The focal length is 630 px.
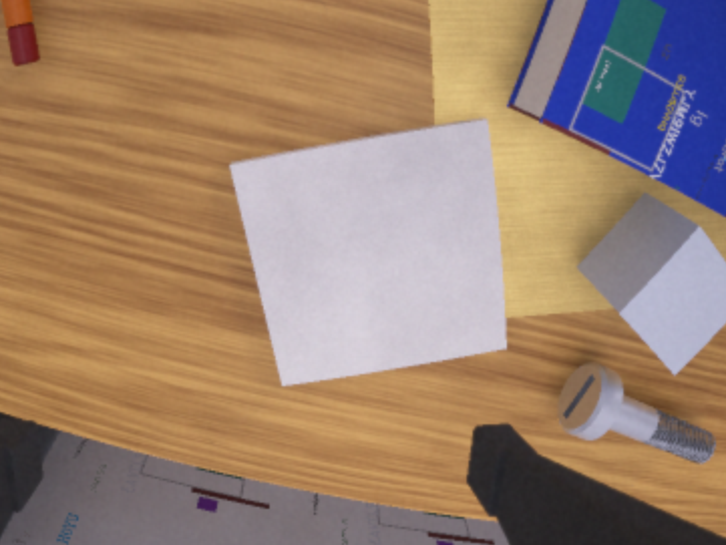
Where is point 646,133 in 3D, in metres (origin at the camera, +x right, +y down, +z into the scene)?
(0.090, -0.042, 0.182)

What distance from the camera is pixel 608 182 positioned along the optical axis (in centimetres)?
22.4

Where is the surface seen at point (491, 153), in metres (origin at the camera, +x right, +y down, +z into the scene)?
(0.045, -0.040, 0.212)

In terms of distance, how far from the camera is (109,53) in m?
0.193

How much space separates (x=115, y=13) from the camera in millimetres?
188

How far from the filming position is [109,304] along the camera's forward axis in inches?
9.00

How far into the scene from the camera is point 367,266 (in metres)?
0.225

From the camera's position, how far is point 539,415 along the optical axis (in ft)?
0.861

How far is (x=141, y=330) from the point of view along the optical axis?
9.21 inches

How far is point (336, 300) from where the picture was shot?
0.229 metres
